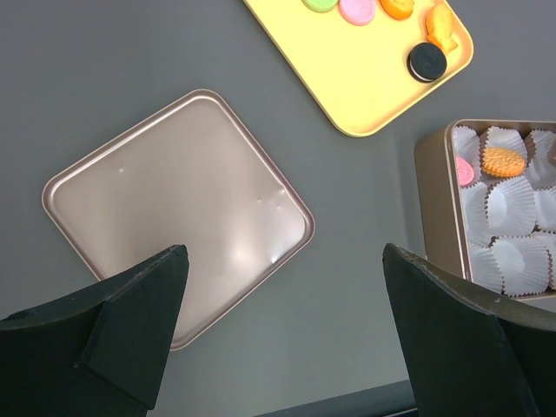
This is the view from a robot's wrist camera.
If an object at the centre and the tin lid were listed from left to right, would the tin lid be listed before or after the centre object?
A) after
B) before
B) before
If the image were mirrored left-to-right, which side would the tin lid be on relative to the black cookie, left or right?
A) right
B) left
A) right
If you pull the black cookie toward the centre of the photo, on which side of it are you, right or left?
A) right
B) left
B) left
